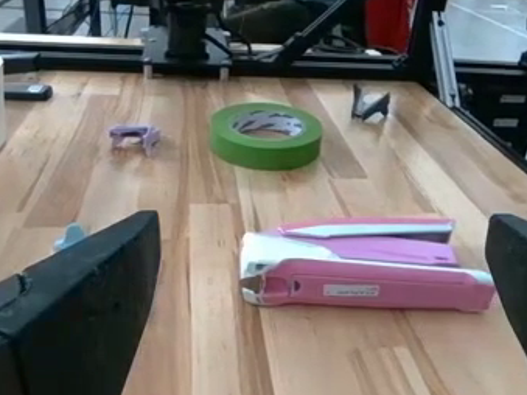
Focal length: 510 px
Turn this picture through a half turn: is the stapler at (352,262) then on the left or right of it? Left.
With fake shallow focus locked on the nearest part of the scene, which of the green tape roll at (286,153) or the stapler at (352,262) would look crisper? The stapler.
